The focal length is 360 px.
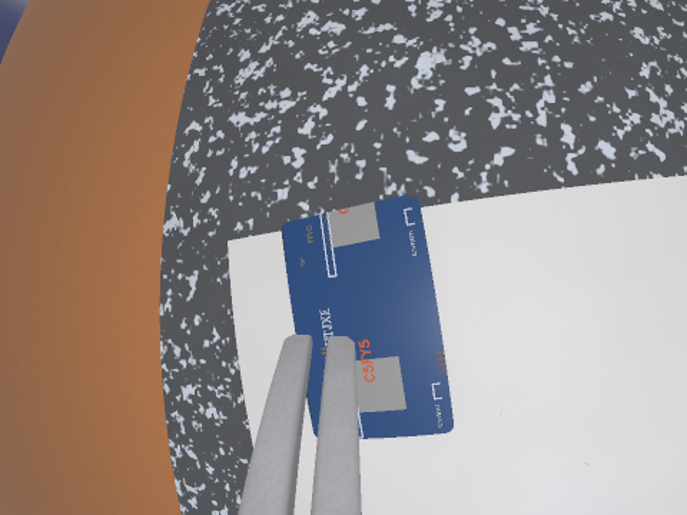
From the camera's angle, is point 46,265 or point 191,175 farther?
point 46,265

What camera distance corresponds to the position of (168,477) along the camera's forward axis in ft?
3.220

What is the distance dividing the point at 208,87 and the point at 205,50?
0.092ft

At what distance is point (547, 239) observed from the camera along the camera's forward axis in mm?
109

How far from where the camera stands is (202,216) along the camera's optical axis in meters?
0.156

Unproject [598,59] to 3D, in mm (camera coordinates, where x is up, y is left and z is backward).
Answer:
(79, -99, -103)

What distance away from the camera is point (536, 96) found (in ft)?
0.367

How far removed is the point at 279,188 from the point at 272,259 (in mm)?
29

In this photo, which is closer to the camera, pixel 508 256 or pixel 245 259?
pixel 508 256

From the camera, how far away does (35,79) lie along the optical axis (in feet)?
5.439

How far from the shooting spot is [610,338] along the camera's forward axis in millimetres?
98

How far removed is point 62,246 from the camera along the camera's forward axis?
4.103ft

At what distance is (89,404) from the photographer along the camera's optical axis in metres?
1.143

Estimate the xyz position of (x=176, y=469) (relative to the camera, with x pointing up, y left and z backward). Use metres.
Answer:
(-0.111, 0.090, -0.156)

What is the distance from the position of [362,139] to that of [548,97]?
73 mm

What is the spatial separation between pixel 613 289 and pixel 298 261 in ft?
0.378

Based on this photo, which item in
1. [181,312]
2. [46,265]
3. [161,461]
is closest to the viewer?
[181,312]
